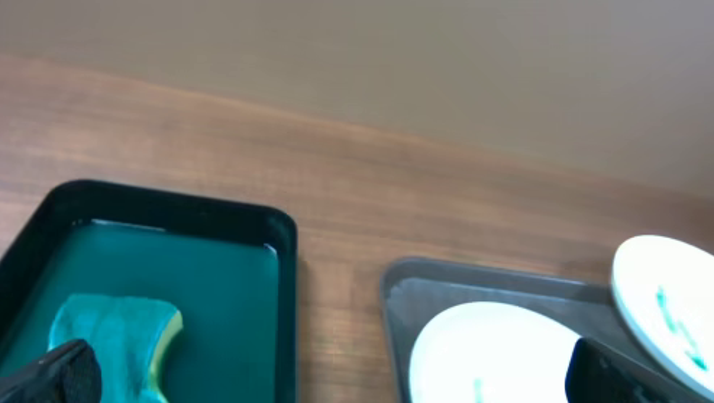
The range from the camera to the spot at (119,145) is 46.1 cm.
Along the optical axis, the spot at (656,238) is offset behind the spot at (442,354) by 15.5 cm.
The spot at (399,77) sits 60.0 cm from the camera.
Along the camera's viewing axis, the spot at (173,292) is 33.6 cm out.
